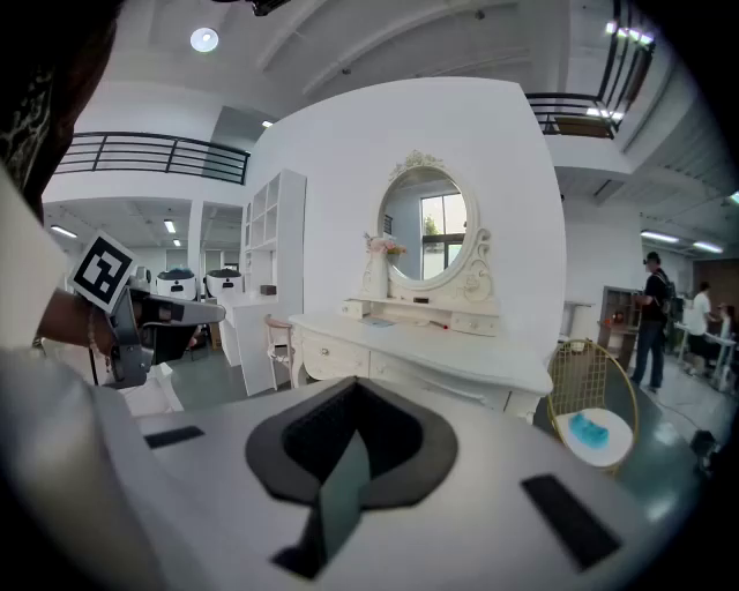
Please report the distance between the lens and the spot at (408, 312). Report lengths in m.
From where the picture was taken, the spot at (408, 312) is about 0.842 m away.
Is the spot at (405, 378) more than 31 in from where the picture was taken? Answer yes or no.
No.
